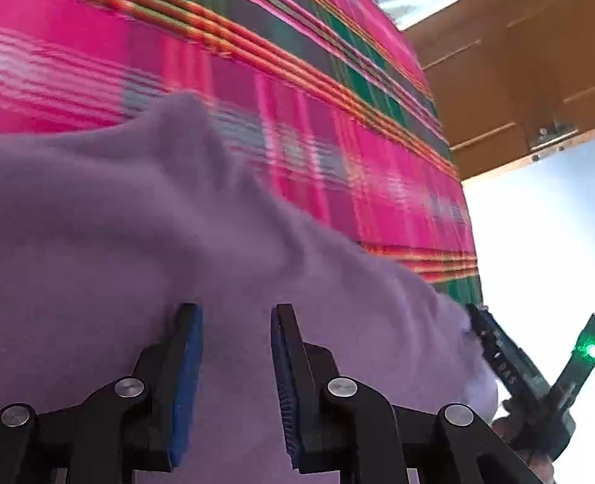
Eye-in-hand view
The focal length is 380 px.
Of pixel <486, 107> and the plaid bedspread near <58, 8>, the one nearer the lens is the plaid bedspread near <58, 8>.
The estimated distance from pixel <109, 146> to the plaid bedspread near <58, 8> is 0.079 m.
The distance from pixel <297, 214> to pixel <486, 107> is 1.297 m.
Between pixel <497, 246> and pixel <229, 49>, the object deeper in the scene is pixel <497, 246>.
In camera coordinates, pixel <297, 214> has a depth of 0.167 m.
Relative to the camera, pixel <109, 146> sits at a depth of 0.098 m.
